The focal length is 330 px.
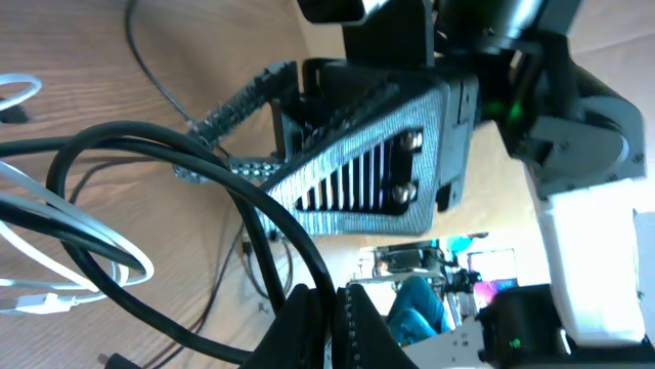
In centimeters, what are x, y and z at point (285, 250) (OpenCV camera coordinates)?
(-8.4, 12.3, 62.2)

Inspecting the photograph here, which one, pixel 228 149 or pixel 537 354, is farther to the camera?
pixel 228 149

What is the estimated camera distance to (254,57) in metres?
0.646

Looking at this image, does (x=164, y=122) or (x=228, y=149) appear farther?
(x=228, y=149)

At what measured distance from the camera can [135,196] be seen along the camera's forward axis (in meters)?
0.364

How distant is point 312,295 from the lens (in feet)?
0.286

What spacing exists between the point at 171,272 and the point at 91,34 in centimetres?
27.3

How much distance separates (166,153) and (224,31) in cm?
55.5

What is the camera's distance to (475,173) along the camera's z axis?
88.1cm

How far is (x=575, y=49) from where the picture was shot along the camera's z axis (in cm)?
72.4

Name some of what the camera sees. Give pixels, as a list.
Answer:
- black cable (205, 168)

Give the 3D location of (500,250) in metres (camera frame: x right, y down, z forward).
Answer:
(1.405, 0.538, 2.714)

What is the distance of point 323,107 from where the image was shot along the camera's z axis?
0.177m

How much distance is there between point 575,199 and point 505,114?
7.6cm

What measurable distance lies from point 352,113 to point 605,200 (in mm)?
204

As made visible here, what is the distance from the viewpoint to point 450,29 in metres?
0.188

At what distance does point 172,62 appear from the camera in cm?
44.8

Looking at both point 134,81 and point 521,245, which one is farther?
point 521,245
